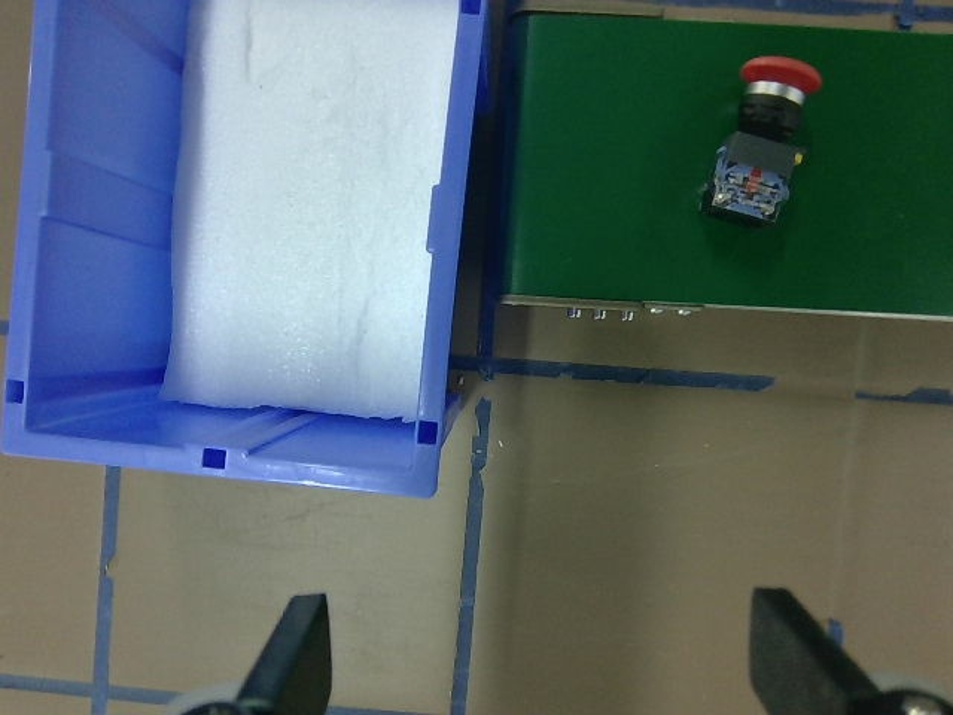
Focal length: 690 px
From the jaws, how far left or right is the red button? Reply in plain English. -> The side offset from the fingertips to the red button works out to 5.4 inches to the right.
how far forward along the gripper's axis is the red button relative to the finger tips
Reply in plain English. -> The along-axis distance from the fingertips to the red button works out to 8.1 inches.
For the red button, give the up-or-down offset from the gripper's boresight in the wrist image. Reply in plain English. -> For the arm to point straight at the red button, its up/down shift in the gripper's own frame is 7.1 inches up.
